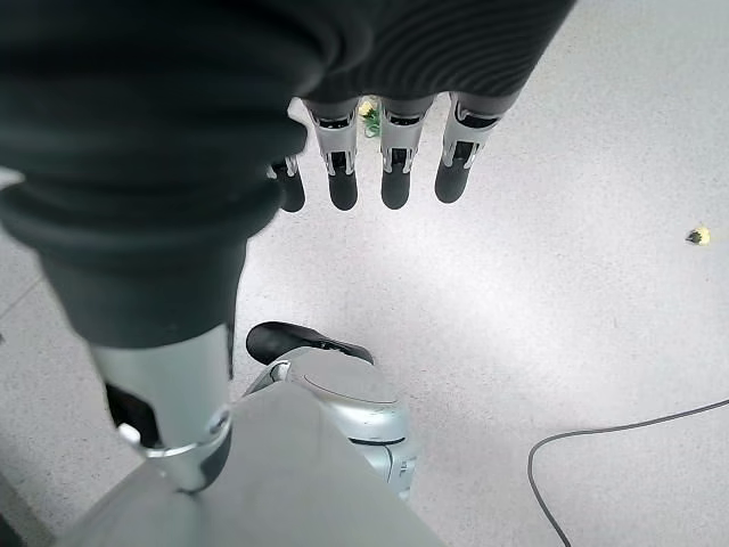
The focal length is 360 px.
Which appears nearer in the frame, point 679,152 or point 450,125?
point 450,125

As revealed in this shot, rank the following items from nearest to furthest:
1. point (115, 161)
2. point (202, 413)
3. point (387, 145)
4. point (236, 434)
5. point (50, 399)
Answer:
point (115, 161)
point (202, 413)
point (236, 434)
point (387, 145)
point (50, 399)

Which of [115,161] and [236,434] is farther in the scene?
[236,434]

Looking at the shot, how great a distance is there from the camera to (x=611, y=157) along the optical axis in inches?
22.73

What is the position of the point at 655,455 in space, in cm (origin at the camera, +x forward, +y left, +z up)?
(52.5, -44.8, -24.0)

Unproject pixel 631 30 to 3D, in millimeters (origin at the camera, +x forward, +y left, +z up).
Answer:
(606, -480, 442)

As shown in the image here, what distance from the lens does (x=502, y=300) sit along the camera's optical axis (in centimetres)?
54.8

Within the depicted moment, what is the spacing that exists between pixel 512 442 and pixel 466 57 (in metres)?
0.562

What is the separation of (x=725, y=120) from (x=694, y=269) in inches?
10.61

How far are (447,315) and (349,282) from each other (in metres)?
0.156

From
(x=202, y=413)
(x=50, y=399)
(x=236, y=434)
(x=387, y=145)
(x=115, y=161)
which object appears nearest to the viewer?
(x=115, y=161)

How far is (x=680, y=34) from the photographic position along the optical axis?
0.608m

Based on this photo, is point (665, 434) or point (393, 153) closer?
point (393, 153)

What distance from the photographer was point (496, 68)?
0.275ft

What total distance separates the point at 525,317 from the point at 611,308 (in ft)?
0.432

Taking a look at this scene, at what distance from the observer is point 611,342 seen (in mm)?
544

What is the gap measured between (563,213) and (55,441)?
32.42 inches

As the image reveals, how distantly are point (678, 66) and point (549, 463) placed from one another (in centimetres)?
68.6

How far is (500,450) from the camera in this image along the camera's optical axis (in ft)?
1.713

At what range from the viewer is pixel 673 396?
0.536 metres

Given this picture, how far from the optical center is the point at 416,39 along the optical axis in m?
0.072

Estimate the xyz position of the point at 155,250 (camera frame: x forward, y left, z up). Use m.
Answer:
(0.052, 0.028, 0.006)

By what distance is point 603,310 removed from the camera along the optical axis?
549 millimetres
